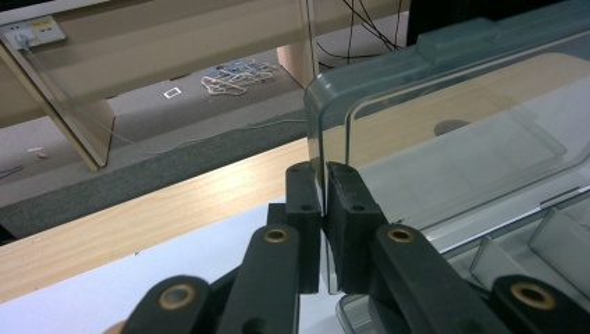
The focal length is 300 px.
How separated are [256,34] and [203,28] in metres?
0.248

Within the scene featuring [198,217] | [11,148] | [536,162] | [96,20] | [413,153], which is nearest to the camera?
[413,153]

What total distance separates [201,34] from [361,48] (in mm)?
1170

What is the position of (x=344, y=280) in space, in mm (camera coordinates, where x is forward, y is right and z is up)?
(81, 13, -30)

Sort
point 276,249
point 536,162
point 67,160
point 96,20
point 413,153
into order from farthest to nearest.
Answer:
point 67,160
point 96,20
point 536,162
point 413,153
point 276,249

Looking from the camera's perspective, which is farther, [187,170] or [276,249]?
[187,170]

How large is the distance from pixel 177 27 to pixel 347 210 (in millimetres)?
1463

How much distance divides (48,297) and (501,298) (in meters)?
0.308

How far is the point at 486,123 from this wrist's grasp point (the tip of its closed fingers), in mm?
108

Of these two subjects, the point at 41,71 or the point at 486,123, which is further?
the point at 41,71

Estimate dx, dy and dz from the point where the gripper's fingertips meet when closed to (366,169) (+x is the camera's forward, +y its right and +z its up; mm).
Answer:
(21, 22, 7)

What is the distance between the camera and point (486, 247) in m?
0.181

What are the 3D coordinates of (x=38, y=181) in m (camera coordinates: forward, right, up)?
(1.510, -1.295, -0.072)

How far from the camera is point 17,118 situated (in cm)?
124.9

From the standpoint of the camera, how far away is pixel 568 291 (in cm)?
18.6

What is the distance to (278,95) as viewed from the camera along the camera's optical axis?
184.8 cm

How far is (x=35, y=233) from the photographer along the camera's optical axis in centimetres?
124.4

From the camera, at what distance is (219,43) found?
1408 millimetres

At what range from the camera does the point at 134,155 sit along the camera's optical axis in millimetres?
1579

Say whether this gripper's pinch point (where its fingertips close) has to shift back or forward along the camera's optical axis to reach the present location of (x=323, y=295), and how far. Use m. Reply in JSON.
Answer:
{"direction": "forward", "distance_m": 0.095}

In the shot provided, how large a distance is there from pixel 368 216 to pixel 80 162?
6.252ft

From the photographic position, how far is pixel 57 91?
4.128ft

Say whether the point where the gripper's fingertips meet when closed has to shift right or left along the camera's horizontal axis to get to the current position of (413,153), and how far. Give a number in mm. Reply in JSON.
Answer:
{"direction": "right", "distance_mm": 48}

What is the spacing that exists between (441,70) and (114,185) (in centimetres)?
159.3

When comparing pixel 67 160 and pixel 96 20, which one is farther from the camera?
pixel 67 160

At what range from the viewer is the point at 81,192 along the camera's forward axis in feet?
4.593

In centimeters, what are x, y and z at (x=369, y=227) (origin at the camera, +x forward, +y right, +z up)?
(7.6, 1.9, -1.5)
